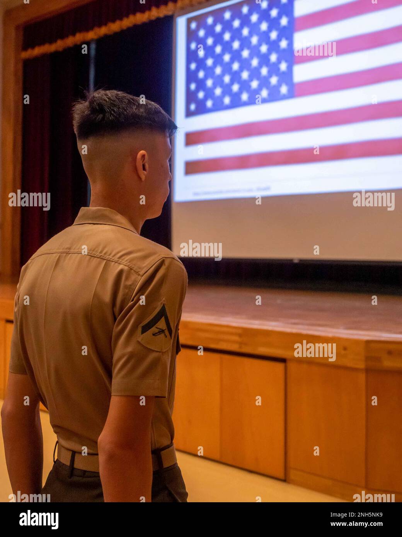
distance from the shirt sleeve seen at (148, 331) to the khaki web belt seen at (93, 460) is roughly 0.36 m
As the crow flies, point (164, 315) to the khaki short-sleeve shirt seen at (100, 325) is 0.15 m.
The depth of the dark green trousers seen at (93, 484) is 1.82 m.
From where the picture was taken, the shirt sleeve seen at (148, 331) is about 1.68 m away.
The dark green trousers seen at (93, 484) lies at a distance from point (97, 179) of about 0.70 m.
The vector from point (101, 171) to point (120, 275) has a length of 0.29 m.
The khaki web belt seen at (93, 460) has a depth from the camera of 1.81 m.
